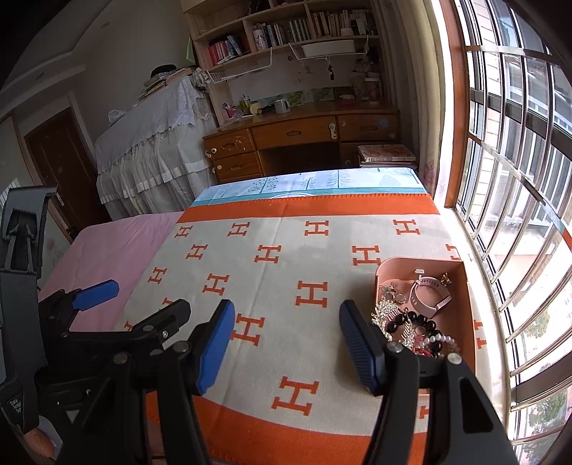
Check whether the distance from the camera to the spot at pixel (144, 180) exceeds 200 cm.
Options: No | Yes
No

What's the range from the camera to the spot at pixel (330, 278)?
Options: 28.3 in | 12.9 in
12.9 in

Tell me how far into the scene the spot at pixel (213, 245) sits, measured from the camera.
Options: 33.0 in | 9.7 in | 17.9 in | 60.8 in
17.9 in

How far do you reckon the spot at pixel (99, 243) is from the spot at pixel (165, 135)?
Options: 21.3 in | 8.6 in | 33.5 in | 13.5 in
33.5 in

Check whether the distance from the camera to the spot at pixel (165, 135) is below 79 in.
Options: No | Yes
Yes

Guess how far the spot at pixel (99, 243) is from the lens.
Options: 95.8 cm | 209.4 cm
95.8 cm

